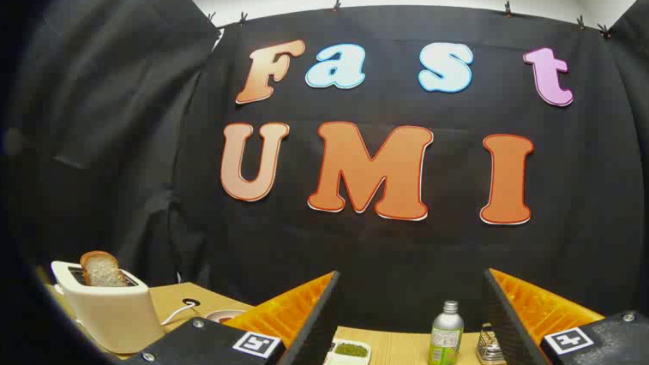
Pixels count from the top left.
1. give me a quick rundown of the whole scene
A two-fingered gripper with orange pads and black-and-white markers faces a wooden-looking table. On the table are a toaster with bread in it, a bottle, a small wire item and a shallow container of something green. Behind it hangs a dark backdrop with big cut-out letters spelling Fast UMI.
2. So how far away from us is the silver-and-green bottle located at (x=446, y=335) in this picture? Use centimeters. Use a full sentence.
The picture puts the silver-and-green bottle located at (x=446, y=335) at a depth of 39.8cm.
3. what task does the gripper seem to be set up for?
Possibly making toast
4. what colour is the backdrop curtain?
The backdrop curtain is black.
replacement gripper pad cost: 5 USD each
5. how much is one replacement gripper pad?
One replacement gripper pad costs 5 USD.
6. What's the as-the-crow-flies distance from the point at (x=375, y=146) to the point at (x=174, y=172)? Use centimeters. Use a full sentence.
From the point at (x=375, y=146) to the point at (x=174, y=172) it is 91.5cm.
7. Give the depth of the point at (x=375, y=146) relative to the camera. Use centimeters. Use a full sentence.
The distance from the camera to the point at (x=375, y=146) is 84.2cm.
